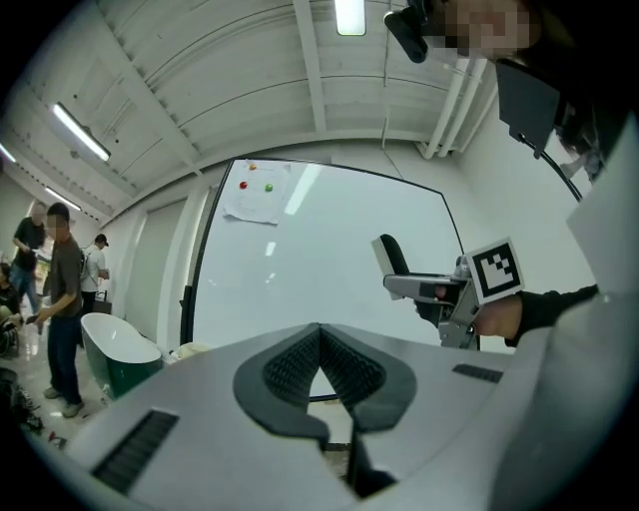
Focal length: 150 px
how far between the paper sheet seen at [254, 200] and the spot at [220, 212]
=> Roughly 5 inches.
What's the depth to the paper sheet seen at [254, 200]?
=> Depth: 21 inches.
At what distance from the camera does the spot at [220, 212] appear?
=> The camera is 19 inches from the spot at [220, 212].
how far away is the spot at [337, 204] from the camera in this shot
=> Roughly 23 inches.
